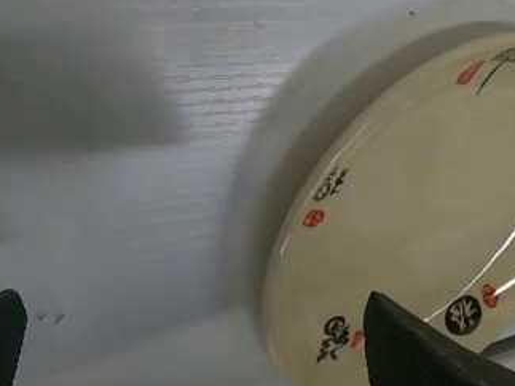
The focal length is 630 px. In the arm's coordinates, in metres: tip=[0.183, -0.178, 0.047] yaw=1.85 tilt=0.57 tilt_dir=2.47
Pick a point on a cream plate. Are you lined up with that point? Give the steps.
Cream plate: pixel (450, 196)
Spot straight below the gripper: (134, 227)
Offset right in the picture ≈ 0.120 m
Offset up in the picture ≈ -0.019 m, ignoring height (the point only appears above the landing spot because of the viewpoint)
Picture right, in the arm's axes = (cos(yaw), sin(yaw)) = (cos(1.85), sin(1.85)) = (-0.276, 0.961)
Picture up, in the arm's axes = (-sin(yaw), cos(yaw)) = (-0.961, -0.276)
Move = offset right × picture right + offset up × picture up = 0.120 × (-0.276, 0.961) + (-0.019) × (-0.961, -0.276) = (-0.015, 0.121) m
New position = tip + move = (0.183, -0.178) + (-0.015, 0.121) = (0.168, -0.057) m
Distance to move = √((-0.015)² + 0.121²) = 0.122 m
Lined up (within 0.02 m)? 0.122 ≥ 0.02, so no
